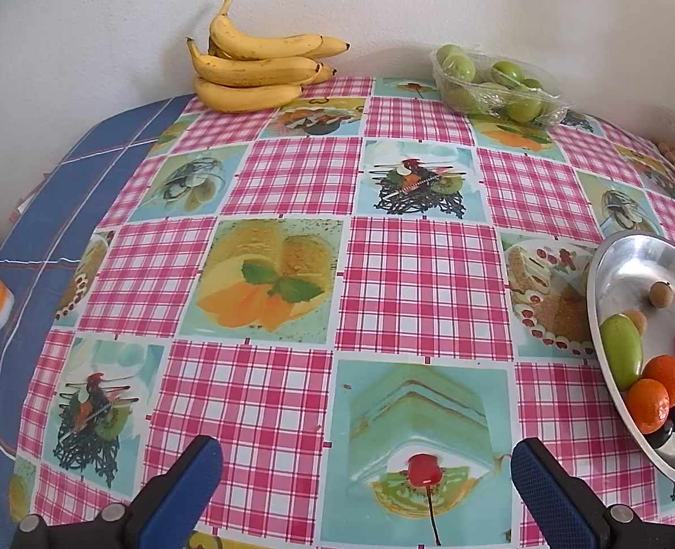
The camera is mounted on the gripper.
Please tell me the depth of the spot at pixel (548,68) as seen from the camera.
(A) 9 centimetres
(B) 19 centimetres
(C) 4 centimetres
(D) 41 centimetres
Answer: D
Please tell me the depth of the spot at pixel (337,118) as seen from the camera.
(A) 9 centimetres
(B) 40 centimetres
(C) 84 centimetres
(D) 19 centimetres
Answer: B
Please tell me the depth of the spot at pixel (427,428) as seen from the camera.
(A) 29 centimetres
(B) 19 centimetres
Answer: B
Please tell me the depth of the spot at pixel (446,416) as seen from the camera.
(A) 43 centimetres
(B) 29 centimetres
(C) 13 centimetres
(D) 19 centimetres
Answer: D
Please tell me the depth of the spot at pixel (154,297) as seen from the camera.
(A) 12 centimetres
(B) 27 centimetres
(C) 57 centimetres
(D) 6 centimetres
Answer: B
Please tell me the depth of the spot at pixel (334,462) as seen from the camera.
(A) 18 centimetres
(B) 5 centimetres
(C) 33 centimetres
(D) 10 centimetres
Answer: A
